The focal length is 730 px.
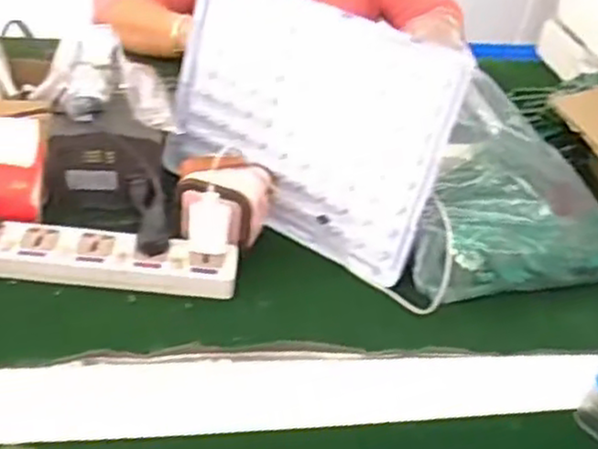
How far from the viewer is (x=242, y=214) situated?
0.75 metres

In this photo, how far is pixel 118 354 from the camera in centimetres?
66.7

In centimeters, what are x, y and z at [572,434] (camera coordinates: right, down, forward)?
(23.4, 17.9, 63.4)

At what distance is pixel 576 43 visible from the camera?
1.19 m

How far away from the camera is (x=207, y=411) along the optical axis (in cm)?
62.5

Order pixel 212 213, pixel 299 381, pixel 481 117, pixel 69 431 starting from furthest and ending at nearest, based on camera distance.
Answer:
pixel 481 117 > pixel 212 213 > pixel 299 381 > pixel 69 431

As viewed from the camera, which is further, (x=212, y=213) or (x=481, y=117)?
(x=481, y=117)

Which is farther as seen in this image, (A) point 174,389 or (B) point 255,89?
(B) point 255,89

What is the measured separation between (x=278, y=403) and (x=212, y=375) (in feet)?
0.22

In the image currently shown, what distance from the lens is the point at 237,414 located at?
0.62 metres

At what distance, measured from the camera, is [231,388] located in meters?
0.65

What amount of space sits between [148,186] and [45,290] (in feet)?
0.52

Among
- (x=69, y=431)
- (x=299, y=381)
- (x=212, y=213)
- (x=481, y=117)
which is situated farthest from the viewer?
(x=481, y=117)

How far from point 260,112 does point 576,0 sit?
74.7 cm

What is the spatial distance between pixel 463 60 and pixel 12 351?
49.8 cm

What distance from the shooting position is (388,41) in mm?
734

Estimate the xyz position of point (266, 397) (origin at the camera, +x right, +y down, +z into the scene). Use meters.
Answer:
(-0.029, 0.150, 0.642)

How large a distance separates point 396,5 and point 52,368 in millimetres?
973

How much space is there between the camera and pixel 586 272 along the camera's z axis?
782mm

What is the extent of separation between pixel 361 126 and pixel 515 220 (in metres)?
0.19

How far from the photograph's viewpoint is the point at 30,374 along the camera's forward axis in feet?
2.09

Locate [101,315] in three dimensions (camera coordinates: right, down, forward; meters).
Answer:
(-0.189, 0.087, 0.698)

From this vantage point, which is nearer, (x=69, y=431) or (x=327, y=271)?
(x=69, y=431)
